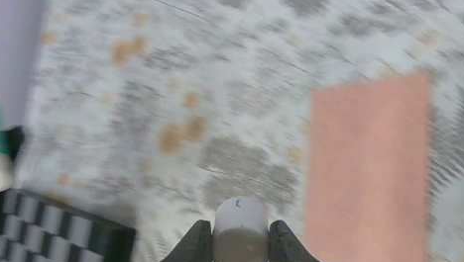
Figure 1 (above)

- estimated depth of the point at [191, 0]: 56.0 cm.
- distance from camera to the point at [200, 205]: 47.4 cm.
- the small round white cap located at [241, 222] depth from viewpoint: 13.8 cm.
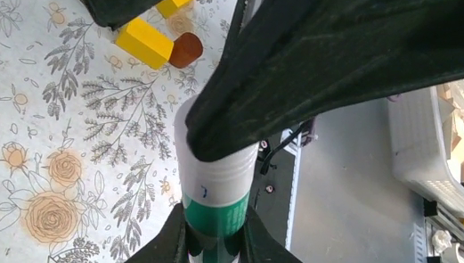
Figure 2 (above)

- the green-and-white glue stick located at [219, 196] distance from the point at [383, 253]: 59.2 cm.
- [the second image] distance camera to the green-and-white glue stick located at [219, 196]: 9.6 cm.
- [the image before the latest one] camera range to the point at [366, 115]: 37.5 cm.
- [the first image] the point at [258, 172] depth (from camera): 43.6 cm.
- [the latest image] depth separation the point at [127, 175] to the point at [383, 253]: 25.7 cm.
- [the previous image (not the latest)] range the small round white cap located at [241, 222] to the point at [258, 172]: 29.9 cm.
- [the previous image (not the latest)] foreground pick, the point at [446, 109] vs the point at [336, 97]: The point at [446, 109].
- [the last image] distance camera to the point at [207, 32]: 48.1 cm.
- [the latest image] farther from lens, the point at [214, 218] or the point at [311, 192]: The point at [311, 192].
